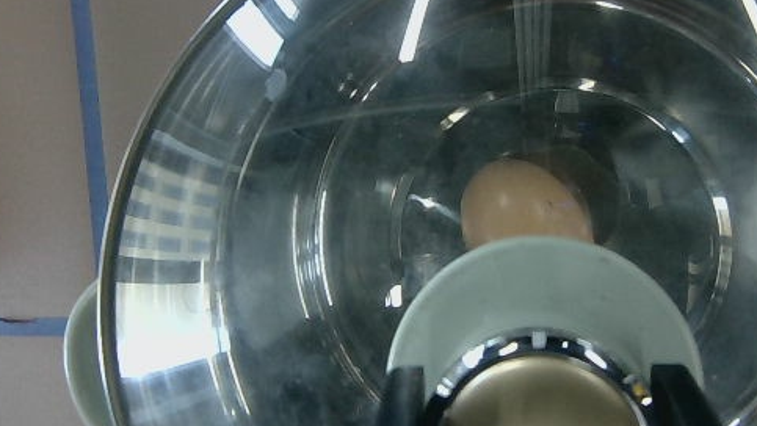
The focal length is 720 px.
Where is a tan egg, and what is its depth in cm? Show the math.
Location: (511, 198)
Endpoints: (460, 205), (578, 199)
Size in pixels = sqrt((578 - 460)^2 + (205 - 199)^2) = 118 px
Actual size ≈ 4.3 cm
Distance = focal length * actual size / size in pixels = 720 * 4.3 / 118 = 26.2 cm
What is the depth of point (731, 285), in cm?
26.8
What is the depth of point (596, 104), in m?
0.267
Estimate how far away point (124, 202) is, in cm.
19.3
